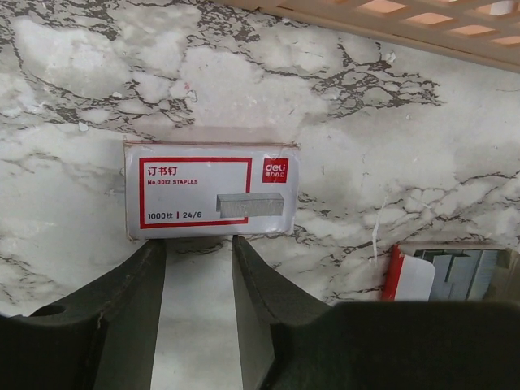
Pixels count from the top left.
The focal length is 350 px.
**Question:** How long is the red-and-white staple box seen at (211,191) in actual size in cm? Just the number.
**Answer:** 6.7

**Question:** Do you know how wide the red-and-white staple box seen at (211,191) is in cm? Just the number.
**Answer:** 3.6

